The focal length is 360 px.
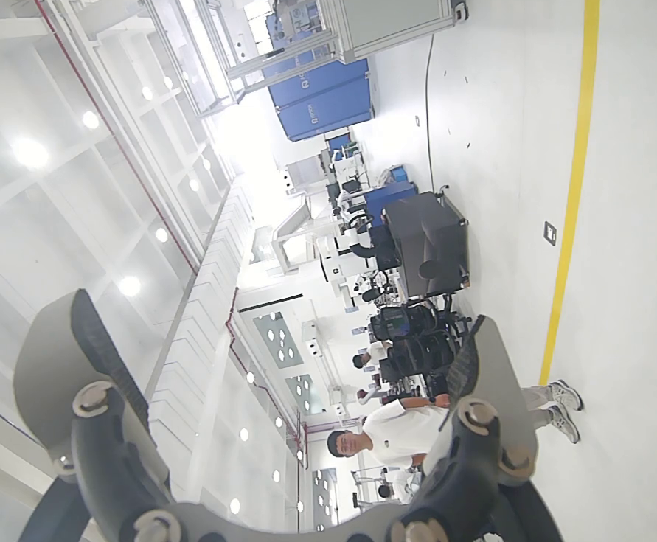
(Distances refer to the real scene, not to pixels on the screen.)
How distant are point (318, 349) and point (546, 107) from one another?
5.93 metres

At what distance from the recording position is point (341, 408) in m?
7.57

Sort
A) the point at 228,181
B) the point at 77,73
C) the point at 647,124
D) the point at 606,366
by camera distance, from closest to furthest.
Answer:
the point at 647,124 < the point at 606,366 < the point at 77,73 < the point at 228,181

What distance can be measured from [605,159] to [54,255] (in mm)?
5053

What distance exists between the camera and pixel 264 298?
22.284ft

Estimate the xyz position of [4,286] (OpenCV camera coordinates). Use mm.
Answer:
(-3379, 139, 3277)

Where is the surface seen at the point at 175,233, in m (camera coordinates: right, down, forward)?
(-2.803, -0.699, 6.287)

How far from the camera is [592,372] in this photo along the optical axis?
70.30 inches

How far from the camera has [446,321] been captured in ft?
13.68

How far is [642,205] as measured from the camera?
123.3cm

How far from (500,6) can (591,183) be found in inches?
39.25

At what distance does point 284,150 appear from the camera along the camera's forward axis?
7.82 m

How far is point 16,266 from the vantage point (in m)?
3.44

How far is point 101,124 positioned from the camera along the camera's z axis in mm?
5131

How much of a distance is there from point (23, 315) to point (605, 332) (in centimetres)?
498.4

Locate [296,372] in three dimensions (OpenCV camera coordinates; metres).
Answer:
(-0.686, 2.151, 7.376)

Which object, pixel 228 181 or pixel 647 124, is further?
pixel 228 181

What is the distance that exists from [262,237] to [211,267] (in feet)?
4.85

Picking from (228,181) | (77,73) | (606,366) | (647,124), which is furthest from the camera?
(228,181)

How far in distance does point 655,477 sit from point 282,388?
685.0 cm

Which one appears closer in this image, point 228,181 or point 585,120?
point 585,120

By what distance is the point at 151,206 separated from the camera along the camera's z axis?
6.00 meters
